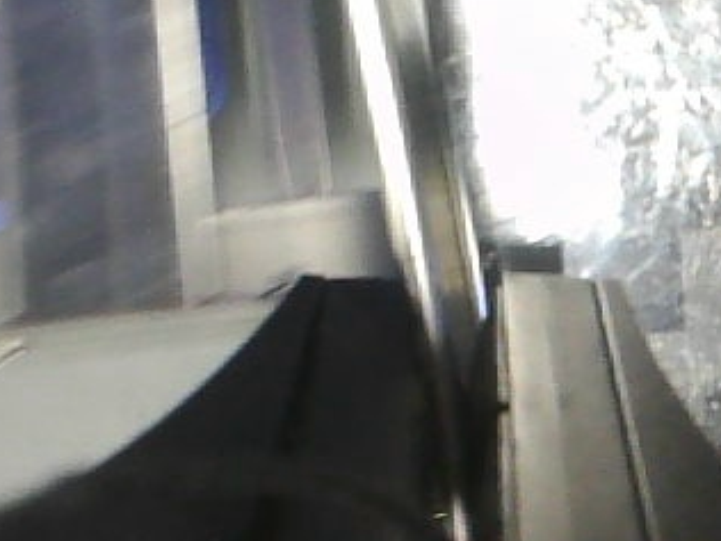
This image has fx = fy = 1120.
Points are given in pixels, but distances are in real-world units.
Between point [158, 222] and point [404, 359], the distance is 14.3 centimeters.
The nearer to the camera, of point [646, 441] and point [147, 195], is point [646, 441].
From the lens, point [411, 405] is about 9.9 centimeters away.
